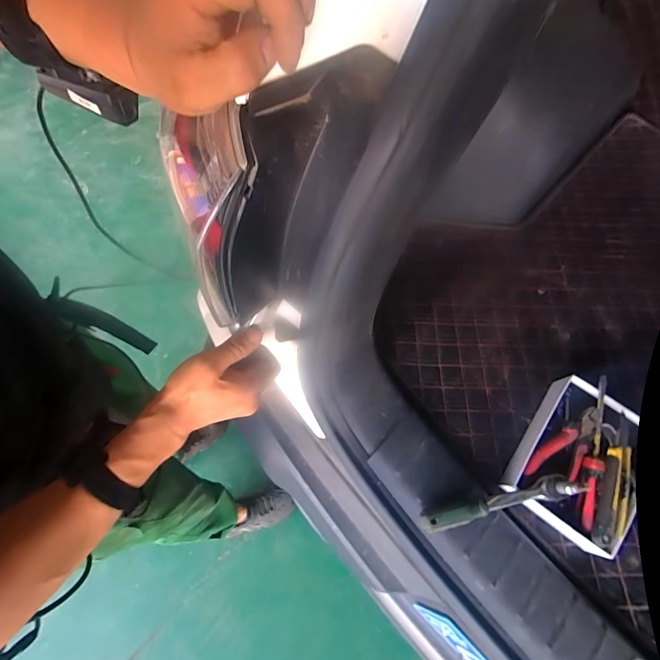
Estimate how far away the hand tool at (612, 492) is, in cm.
46.3
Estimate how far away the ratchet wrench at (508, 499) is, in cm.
44.8
